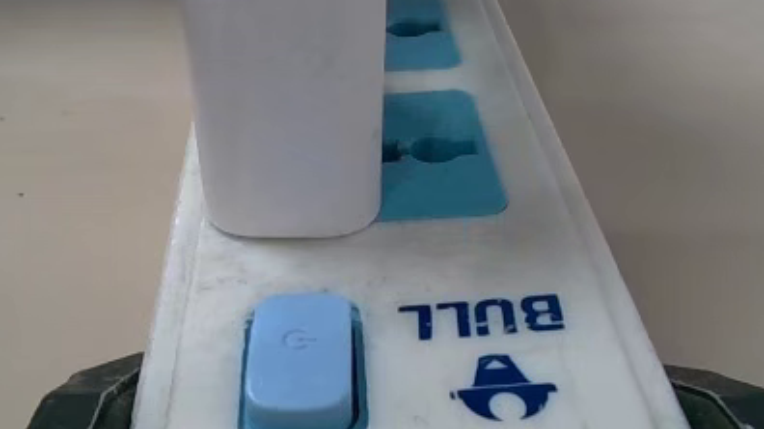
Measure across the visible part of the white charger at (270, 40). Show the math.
True size: about 2.1 cm
Edge pixels: (188, 40), (382, 40)
Size in the image = 382 - 188 = 194 px
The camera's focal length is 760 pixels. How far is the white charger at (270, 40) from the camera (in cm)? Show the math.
Distance from the camera = focal length * true size / size in the image = 760 * 2.1 / 194 = 8.2 cm
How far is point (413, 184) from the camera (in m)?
0.098
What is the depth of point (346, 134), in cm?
8.5
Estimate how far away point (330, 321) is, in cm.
7.8
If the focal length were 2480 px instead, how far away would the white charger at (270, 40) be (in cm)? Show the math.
Distance from the camera = focal length * true size / size in the image = 2480 * 2.1 / 194 = 26.8 cm
